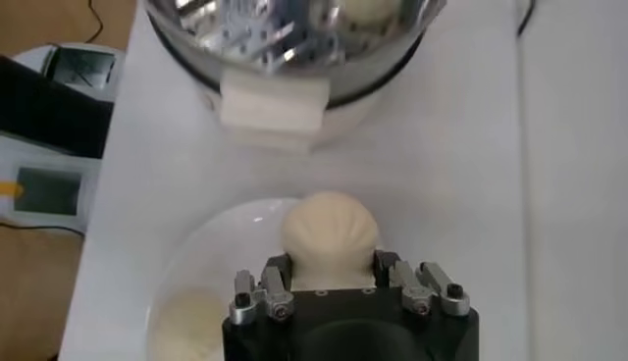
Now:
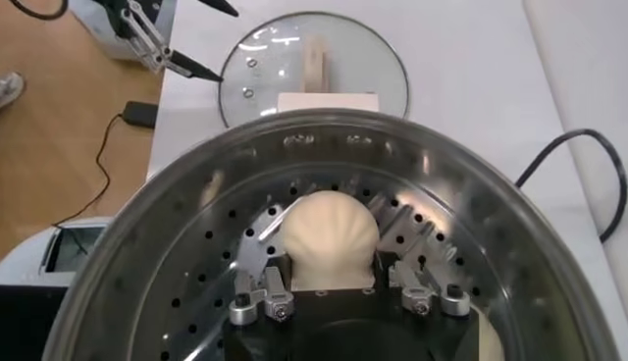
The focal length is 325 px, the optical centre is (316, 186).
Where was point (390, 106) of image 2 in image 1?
out of view
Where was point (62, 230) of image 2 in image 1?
[59, 48]
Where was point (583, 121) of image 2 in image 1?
out of view
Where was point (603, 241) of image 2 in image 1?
[520, 34]
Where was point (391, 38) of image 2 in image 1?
out of view
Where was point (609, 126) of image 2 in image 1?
out of view
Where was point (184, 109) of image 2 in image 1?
out of view
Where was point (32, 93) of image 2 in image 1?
out of view
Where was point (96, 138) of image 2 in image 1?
out of view
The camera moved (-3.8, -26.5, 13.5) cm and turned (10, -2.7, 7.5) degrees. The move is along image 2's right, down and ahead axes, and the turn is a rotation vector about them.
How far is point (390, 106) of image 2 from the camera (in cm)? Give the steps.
Same point in image 1: out of view, so can't triangulate
Estimated depth: about 45.9 cm
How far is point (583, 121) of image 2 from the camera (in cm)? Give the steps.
Same point in image 1: out of view, so can't triangulate
Estimated depth: about 43.0 cm
